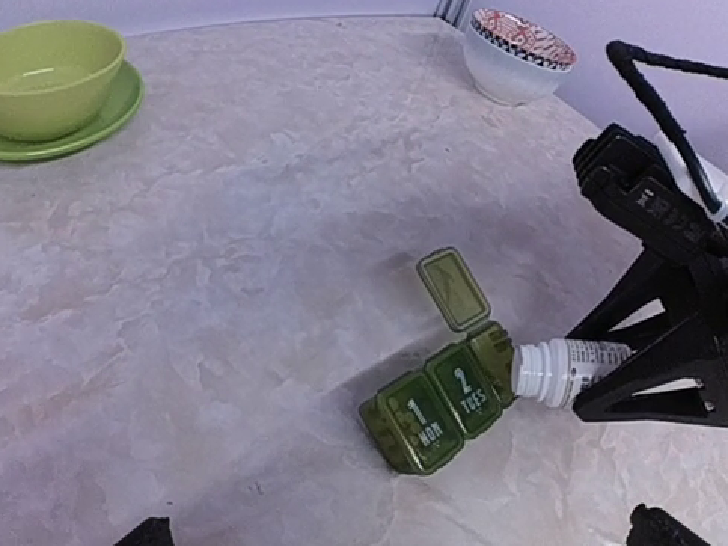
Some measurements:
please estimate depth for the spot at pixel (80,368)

Approx. 21.4 cm.

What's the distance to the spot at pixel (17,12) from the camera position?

Approx. 36.3 cm.

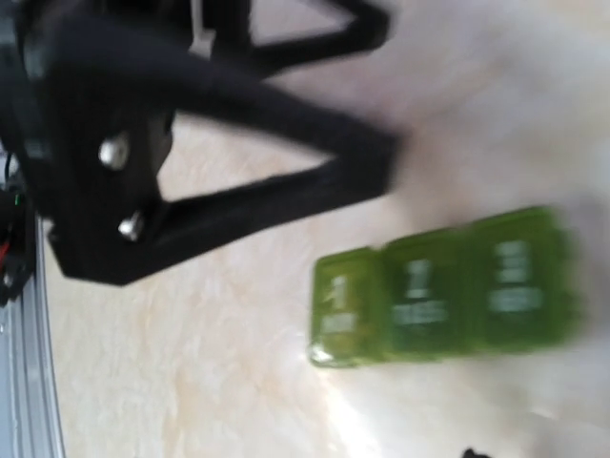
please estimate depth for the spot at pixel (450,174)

Approx. 18.4 cm.

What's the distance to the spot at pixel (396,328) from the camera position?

Approx. 15.0 cm.

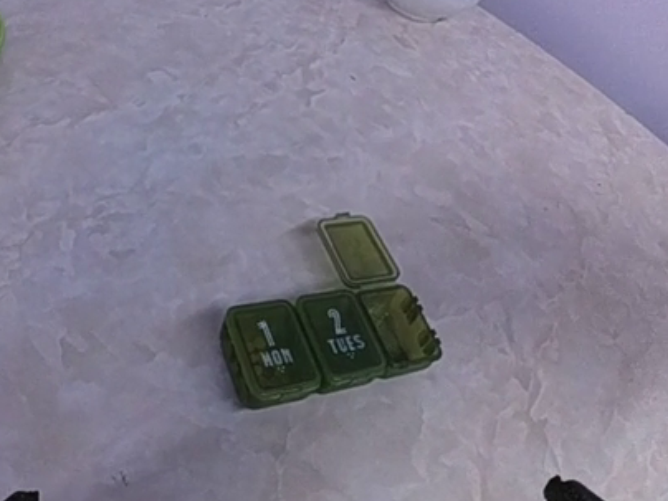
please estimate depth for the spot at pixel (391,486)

Approx. 21.9 cm.

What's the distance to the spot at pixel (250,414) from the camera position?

Approx. 22.3 cm.

